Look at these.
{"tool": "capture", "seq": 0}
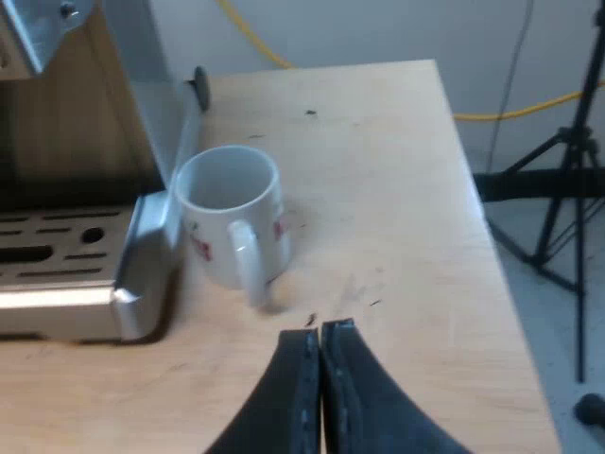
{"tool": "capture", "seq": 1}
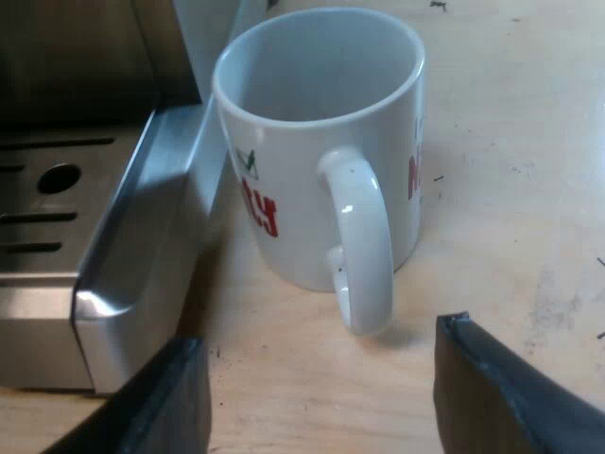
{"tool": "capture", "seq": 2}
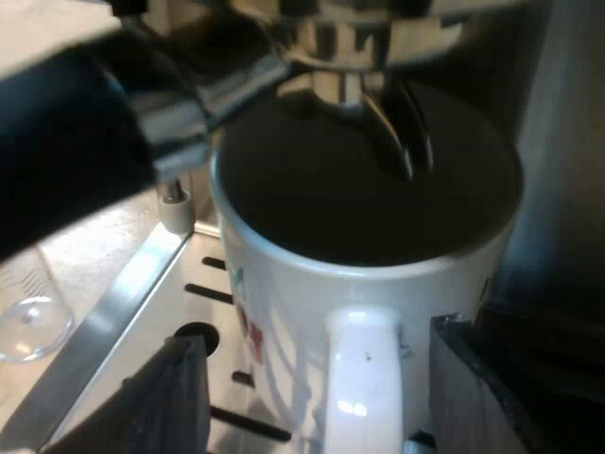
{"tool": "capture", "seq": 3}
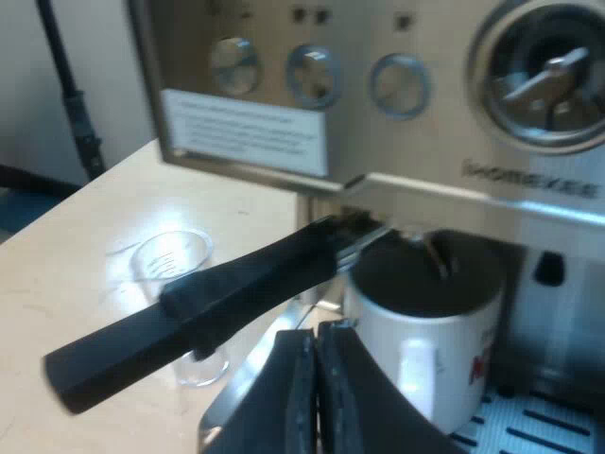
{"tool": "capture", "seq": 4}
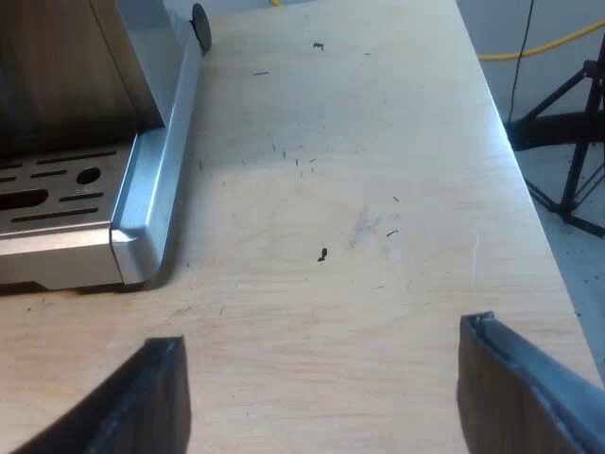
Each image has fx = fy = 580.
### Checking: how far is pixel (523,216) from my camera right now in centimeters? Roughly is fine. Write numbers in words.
forty-four centimetres

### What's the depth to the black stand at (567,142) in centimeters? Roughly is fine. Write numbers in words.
one hundred fifty-seven centimetres

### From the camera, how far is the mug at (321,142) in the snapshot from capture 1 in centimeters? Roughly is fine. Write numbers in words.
twenty centimetres

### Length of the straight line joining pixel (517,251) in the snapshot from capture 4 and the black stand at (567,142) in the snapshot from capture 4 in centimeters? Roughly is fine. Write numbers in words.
one hundred thirty centimetres

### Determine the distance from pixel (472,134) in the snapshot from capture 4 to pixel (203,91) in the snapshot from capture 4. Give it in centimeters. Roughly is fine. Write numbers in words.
twenty-eight centimetres

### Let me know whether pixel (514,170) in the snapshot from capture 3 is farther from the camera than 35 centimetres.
nope

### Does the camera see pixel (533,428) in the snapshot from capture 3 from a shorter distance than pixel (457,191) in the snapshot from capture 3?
nope

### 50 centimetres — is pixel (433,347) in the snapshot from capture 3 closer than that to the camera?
yep

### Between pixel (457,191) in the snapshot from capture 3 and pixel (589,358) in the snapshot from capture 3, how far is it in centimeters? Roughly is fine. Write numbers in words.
twenty centimetres

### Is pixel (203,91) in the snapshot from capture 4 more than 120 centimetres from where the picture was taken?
nope

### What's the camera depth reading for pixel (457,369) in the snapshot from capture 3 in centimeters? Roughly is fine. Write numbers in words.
twenty-nine centimetres

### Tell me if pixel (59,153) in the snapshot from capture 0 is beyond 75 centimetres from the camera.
nope

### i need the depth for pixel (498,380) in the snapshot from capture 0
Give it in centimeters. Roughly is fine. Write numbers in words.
forty-two centimetres

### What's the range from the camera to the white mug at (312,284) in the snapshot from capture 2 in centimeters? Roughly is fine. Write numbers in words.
fourteen centimetres

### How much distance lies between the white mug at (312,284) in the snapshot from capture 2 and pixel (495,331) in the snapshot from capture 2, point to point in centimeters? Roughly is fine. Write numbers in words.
twelve centimetres

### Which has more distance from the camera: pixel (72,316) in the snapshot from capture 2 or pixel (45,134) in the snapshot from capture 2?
pixel (72,316) in the snapshot from capture 2

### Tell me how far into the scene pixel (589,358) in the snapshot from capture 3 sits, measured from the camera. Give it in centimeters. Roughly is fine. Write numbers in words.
thirty-three centimetres

